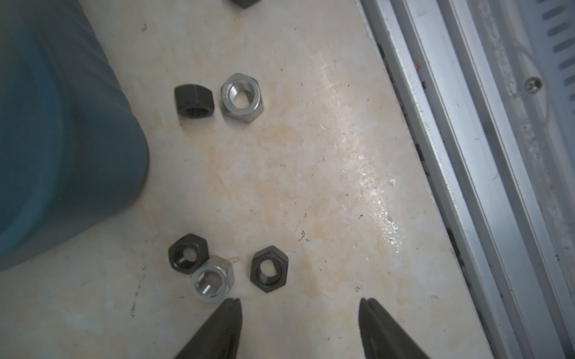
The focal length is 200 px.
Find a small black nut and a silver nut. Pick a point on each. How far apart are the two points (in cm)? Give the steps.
Small black nut: pixel (194, 97), depth ≈ 11.7 cm
Silver nut: pixel (240, 83), depth ≈ 12.7 cm
Difference across the image ≈ 2.7 cm
Depth difference = 12.7 - 11.7 = 1.0 cm
Distance = sqrt(difference across the image^2 + depth difference^2) = sqrt(2.7^2 + 1.0^2) = 2.9 cm
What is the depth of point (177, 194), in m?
0.135
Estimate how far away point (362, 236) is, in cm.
14.1
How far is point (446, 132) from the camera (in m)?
0.142
